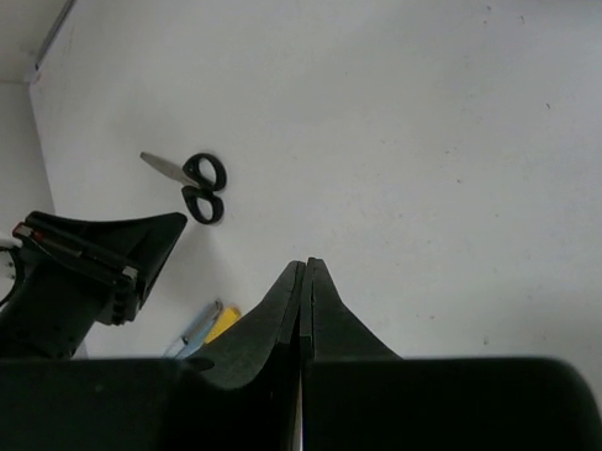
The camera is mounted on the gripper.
Query: Determine whether the point at (37,383) or the scissors at pixel (202,185) is closer to the camera.
Result: the point at (37,383)
Query: Determine whether the point at (101,228) or the point at (544,48) is closer to the camera.
Result: the point at (544,48)
Query: Determine whether the point at (591,141) or the point at (254,359) is closer to the camera.
Result: the point at (254,359)
Query: What is the direct line distance between the point at (37,383) and the scissors at pixel (202,185)? Roughly is fine.
Result: about 41 cm
Query: Tell me if the point at (553,30) is beyond 13 cm from the camera.
Result: yes
Query: Estimate the distance from the camera to the point at (584,72). Roughly is fine.
Result: about 21 cm
Query: How far apart, point to point, are the point at (591,141) and the point at (584,72)? Roughly is fine.
Result: about 3 cm
